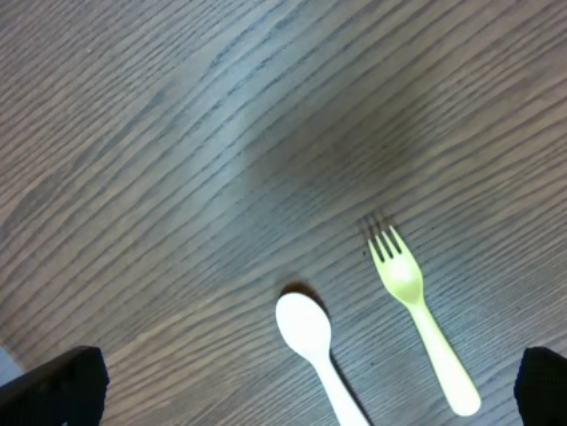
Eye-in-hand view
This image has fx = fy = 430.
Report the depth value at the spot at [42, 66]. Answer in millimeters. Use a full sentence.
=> In camera coordinates, the spot at [42, 66] has a depth of 261 mm.
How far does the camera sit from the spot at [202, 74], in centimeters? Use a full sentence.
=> The camera sees the spot at [202, 74] at a depth of 25.7 cm.
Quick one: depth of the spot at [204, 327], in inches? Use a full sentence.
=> The range from the camera to the spot at [204, 327] is 11.9 in.
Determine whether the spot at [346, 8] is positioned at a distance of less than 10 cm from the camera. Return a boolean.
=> false
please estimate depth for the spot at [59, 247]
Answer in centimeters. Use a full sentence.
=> In camera coordinates, the spot at [59, 247] has a depth of 29.2 cm.
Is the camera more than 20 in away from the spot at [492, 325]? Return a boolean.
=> false
